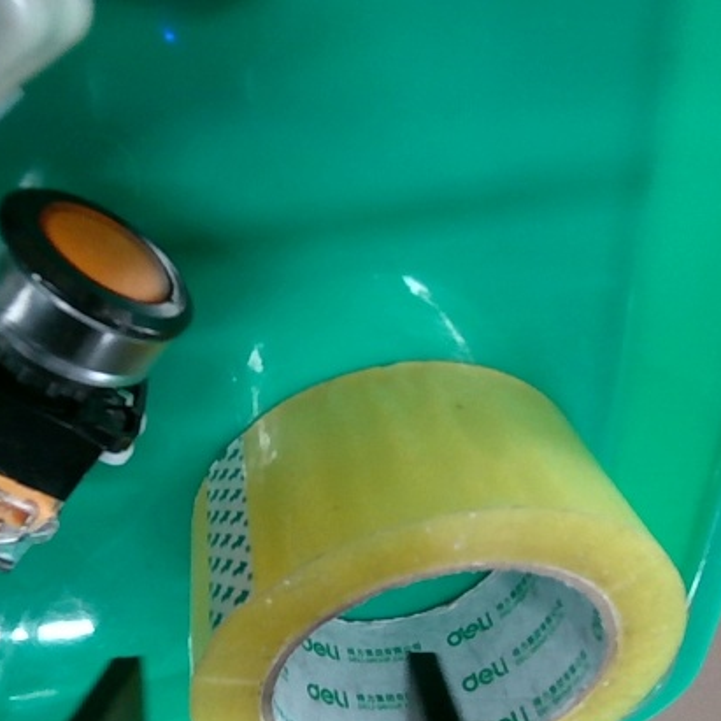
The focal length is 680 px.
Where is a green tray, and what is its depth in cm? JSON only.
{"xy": [597, 200], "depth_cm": 13.6}
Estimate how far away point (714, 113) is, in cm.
12.4
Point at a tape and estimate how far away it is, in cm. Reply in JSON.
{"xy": [397, 478], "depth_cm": 12.9}
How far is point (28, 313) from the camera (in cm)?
10.2
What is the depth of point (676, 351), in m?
0.15
